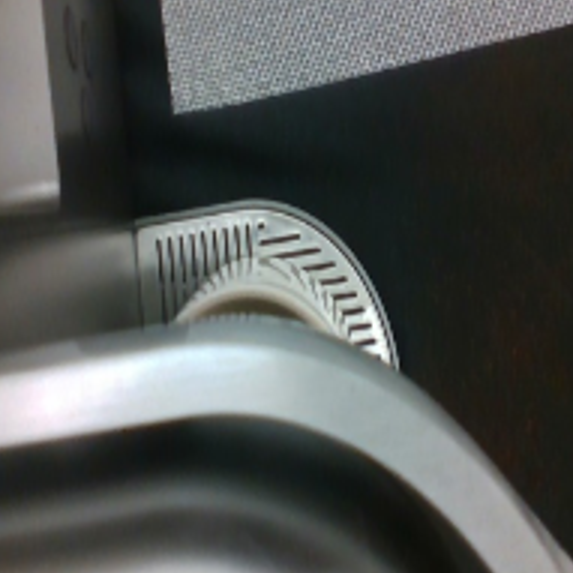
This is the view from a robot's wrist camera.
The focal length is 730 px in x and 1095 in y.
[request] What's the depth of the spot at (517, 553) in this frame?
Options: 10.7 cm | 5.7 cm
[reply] 10.7 cm
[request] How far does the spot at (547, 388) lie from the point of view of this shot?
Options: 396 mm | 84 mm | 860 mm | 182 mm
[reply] 396 mm
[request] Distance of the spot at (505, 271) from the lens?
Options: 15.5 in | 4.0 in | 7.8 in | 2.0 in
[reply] 15.5 in
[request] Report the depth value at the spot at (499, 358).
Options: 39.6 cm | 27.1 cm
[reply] 39.6 cm
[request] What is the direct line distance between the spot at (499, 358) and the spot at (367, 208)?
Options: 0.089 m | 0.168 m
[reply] 0.089 m
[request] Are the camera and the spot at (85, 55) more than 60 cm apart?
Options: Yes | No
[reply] No
